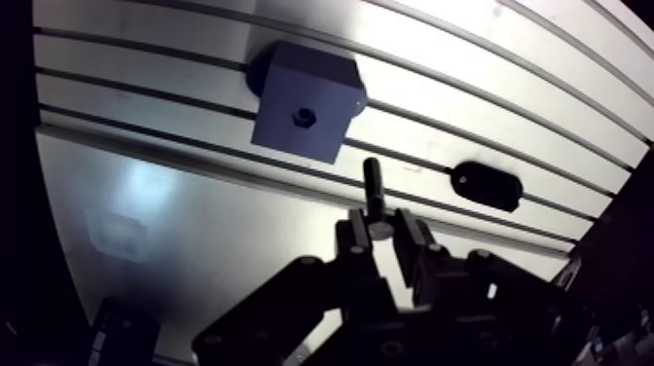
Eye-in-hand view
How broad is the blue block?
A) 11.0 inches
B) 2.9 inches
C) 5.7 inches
B
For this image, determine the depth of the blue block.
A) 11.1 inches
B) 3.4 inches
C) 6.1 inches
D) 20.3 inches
A
